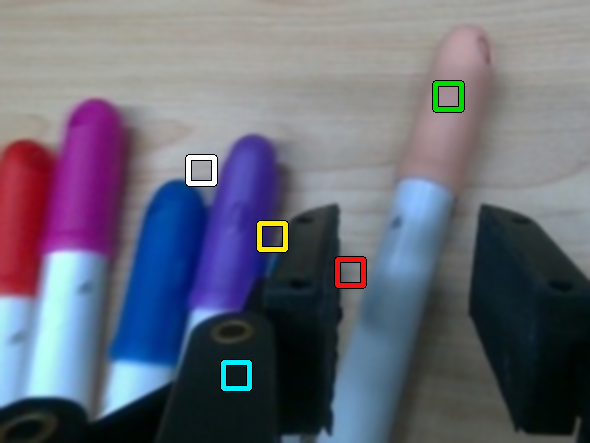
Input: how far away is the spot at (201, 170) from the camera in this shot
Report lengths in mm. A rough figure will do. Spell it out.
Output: one hundred fifty-five millimetres
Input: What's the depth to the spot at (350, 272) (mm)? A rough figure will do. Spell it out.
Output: one hundred thirty-two millimetres
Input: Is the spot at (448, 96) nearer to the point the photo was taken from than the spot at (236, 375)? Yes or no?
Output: no
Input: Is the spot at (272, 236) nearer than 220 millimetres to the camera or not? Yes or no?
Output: yes
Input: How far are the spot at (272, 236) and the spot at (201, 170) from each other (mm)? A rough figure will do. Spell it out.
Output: thirty-five millimetres
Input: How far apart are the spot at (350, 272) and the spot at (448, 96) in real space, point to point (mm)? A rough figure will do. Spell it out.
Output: fifty-one millimetres
